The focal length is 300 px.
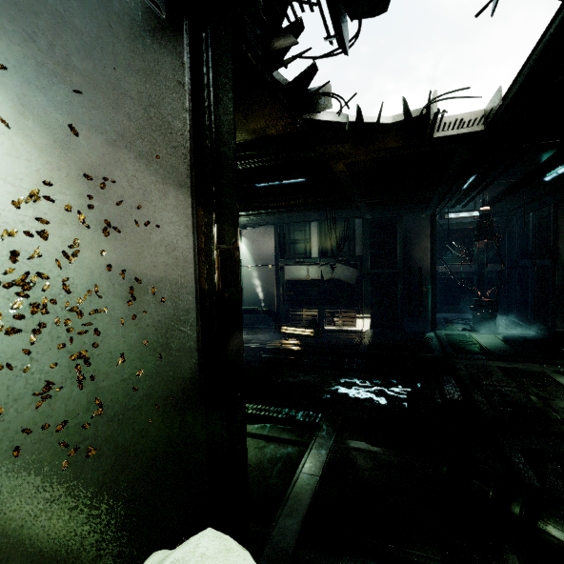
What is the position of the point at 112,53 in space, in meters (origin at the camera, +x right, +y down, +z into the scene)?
(-0.65, -0.88, 1.20)

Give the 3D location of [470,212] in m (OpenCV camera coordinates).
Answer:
(8.13, -2.98, 12.93)

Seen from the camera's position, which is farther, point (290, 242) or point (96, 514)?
point (290, 242)

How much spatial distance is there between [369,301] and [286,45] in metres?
9.94

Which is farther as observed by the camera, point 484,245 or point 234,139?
point 484,245

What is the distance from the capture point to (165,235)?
4.77 ft

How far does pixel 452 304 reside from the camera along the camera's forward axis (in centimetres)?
1399

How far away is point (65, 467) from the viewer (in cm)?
90

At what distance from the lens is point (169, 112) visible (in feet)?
4.88

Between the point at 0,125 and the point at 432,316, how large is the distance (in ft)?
39.8

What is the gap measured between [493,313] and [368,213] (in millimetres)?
6213

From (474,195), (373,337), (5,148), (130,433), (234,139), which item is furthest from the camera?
(474,195)

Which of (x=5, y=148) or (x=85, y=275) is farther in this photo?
(x=85, y=275)

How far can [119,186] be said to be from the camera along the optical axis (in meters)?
1.22

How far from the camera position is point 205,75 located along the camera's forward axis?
1.77 meters

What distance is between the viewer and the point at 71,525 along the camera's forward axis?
1030mm

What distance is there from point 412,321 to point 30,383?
469 inches

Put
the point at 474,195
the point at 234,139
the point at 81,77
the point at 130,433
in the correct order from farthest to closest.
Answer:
the point at 474,195
the point at 234,139
the point at 130,433
the point at 81,77

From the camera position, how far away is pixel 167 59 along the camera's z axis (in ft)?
4.85

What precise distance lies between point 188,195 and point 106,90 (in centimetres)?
54

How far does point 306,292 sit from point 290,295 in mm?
790

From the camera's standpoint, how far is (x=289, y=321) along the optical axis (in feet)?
42.8

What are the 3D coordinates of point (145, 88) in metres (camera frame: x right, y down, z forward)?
(-0.59, -0.84, 1.35)
